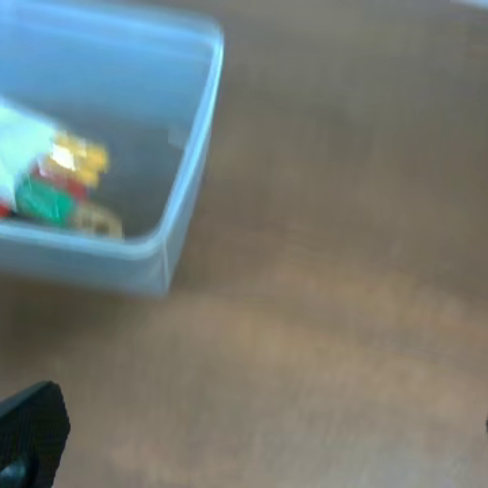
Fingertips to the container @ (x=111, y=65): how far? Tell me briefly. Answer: Right now, the container @ (x=111, y=65) is 345 mm from the gripper tips.
